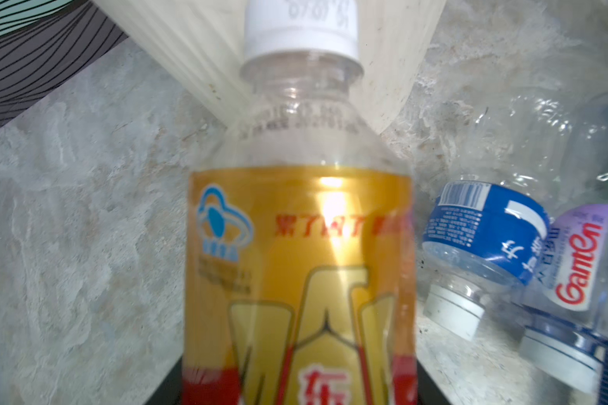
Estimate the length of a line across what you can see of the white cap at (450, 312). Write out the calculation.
Real size ≈ 2.1 cm
Edges: (444, 327), (459, 295)
Apparent size = sqrt((459 - 444)^2 + (327 - 295)^2) = 35 px
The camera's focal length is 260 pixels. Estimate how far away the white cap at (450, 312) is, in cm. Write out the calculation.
Distance from the camera = focal length * real size / apparent size = 260 * 2.1 / 35 = 15.6 cm
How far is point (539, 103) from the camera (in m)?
0.229
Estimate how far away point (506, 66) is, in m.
0.245
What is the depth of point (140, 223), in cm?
29.0
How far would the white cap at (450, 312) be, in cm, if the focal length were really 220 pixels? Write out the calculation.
Distance from the camera = focal length * real size / apparent size = 220 * 2.1 / 35 = 13.2 cm
